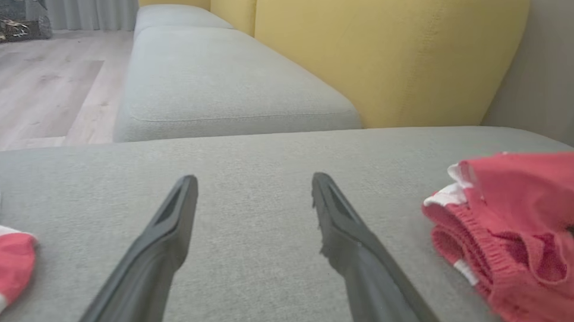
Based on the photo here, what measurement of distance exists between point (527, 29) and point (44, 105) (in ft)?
5.966

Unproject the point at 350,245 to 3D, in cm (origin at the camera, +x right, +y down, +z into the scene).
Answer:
(1.6, 2.2, 7.7)

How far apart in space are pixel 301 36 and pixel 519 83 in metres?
0.654

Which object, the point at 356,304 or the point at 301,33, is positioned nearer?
the point at 356,304

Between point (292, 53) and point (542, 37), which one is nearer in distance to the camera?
point (542, 37)

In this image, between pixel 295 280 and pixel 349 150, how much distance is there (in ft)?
0.777

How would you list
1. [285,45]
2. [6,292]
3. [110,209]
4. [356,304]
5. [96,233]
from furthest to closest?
1. [285,45]
2. [110,209]
3. [96,233]
4. [6,292]
5. [356,304]

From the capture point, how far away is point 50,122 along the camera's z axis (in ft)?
3.674

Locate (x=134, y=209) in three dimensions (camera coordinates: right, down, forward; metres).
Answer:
(-0.144, 0.046, 0.260)

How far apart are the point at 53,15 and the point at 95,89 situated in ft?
7.311

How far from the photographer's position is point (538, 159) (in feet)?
0.823

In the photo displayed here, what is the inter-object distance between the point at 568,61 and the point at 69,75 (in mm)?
2209

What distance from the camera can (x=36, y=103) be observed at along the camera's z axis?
1256mm

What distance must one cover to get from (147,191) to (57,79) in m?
1.841

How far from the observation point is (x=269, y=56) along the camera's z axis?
0.986 metres

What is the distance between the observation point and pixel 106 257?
212mm

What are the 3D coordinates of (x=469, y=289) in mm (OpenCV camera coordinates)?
(144, 102, 242)

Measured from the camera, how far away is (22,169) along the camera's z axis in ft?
0.974

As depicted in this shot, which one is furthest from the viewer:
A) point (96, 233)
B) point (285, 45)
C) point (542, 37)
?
point (285, 45)

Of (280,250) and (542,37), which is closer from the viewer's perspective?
(280,250)

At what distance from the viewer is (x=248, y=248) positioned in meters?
0.240

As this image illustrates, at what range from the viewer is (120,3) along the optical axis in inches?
117.52

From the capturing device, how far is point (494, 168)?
251 mm
